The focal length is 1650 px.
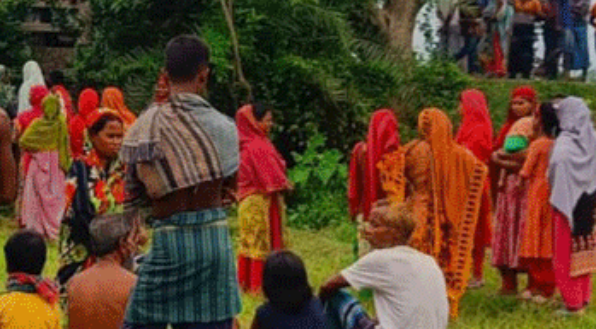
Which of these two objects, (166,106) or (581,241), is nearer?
(166,106)

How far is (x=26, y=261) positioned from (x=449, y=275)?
421cm

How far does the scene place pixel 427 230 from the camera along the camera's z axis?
1056 centimetres

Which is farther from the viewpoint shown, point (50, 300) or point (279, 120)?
point (279, 120)

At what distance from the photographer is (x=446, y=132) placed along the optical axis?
10.6m

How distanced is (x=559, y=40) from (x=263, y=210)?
417 inches

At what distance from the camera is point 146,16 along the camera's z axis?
1827 cm

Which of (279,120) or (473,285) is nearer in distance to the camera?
(473,285)

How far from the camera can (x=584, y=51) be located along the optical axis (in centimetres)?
2115

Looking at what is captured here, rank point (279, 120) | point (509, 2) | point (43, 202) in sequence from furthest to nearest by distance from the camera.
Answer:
1. point (509, 2)
2. point (279, 120)
3. point (43, 202)

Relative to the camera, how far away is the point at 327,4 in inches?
723

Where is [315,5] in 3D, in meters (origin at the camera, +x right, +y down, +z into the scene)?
(0.18, -1.70, 17.61)

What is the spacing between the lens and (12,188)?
608 cm

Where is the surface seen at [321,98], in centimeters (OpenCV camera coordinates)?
(25, -70, 1736)

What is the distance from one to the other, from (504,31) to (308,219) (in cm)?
633

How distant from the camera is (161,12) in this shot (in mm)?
18390

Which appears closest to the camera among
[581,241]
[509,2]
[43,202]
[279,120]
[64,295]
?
[64,295]

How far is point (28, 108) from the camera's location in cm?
1425

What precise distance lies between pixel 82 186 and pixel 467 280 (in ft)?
9.70

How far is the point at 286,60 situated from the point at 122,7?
2.05 meters

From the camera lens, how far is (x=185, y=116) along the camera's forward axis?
6131 millimetres

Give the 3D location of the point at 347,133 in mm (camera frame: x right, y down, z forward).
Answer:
(525, -326, 17505)

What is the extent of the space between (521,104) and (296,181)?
197 inches
